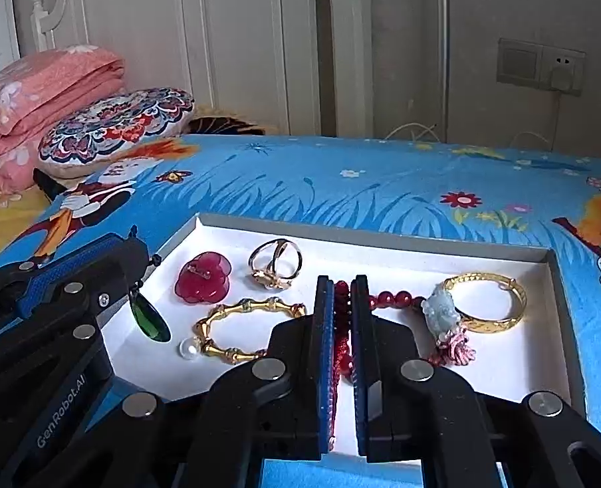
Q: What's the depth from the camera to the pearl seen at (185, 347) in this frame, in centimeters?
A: Around 25.7 centimeters.
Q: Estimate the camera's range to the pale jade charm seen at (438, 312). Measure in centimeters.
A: Roughly 23.9 centimeters.
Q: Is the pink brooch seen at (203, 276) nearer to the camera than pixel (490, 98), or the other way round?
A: The pink brooch seen at (203, 276) is nearer the lens.
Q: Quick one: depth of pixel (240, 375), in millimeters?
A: Around 81 millimeters.
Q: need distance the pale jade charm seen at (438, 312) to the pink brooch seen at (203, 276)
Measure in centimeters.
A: Best guess: 16.4 centimeters.
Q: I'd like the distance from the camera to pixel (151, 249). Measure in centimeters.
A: Roughly 36.8 centimeters.
